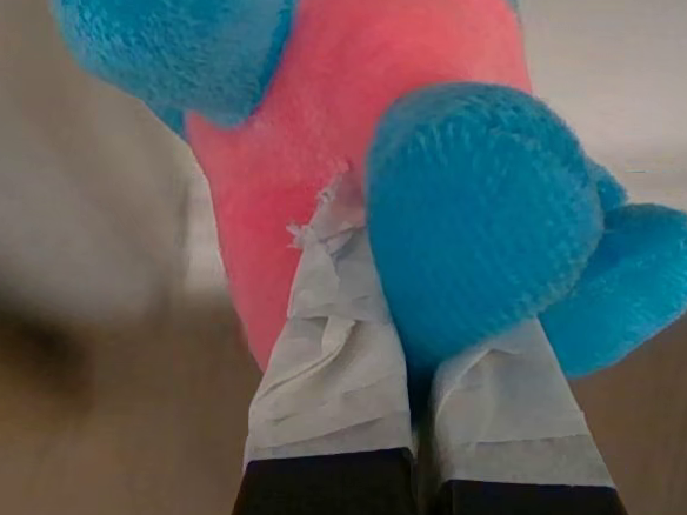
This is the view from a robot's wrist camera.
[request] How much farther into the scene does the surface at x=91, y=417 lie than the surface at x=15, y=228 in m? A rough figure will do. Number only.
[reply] 0.27
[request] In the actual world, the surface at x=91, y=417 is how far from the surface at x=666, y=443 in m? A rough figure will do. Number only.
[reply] 0.60
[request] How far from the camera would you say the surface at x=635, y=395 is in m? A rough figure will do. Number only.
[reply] 0.83
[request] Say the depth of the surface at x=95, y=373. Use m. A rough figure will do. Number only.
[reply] 0.81
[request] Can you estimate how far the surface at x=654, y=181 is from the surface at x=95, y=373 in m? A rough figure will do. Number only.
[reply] 0.62
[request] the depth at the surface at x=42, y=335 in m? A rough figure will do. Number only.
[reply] 0.74
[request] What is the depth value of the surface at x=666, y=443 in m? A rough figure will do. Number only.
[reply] 0.81
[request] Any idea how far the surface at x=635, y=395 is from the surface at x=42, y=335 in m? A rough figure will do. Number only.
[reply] 0.62
